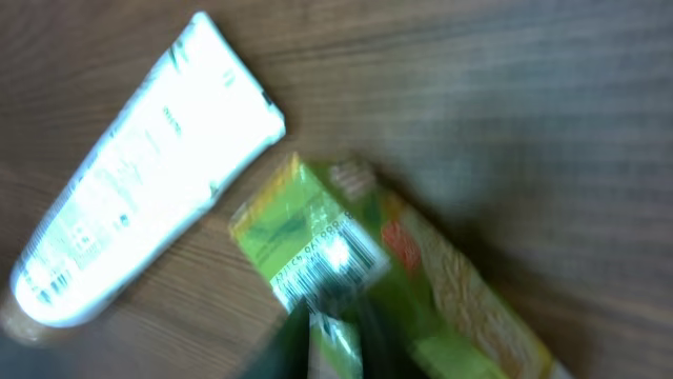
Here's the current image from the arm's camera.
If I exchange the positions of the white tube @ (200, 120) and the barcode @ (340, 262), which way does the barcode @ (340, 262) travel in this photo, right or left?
left
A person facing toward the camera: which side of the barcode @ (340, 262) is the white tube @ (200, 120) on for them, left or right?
right
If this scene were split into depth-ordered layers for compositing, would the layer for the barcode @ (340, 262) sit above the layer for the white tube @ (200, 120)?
yes
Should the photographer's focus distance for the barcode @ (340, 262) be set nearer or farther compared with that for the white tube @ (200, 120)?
nearer
